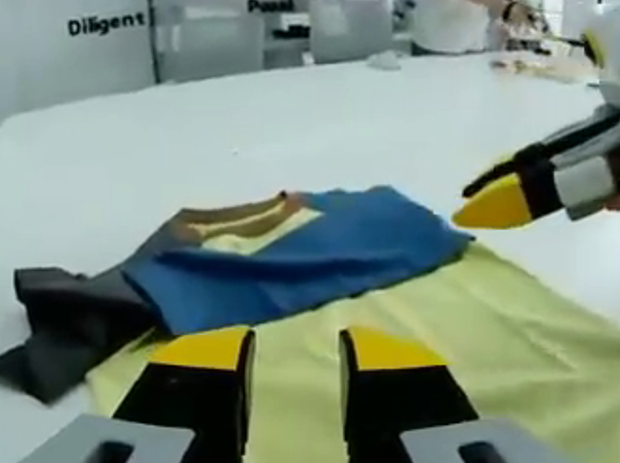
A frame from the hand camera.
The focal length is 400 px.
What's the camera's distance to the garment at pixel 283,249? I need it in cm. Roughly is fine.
Approximately 36 cm.
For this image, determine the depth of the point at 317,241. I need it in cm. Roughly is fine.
Depth: 37 cm.
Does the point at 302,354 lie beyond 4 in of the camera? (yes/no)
Yes.
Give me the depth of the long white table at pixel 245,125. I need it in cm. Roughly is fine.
Approximately 69 cm.
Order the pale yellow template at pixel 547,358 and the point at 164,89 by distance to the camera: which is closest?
The pale yellow template at pixel 547,358 sits closer.
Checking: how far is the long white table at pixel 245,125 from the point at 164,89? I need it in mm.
I'd say 439 mm.
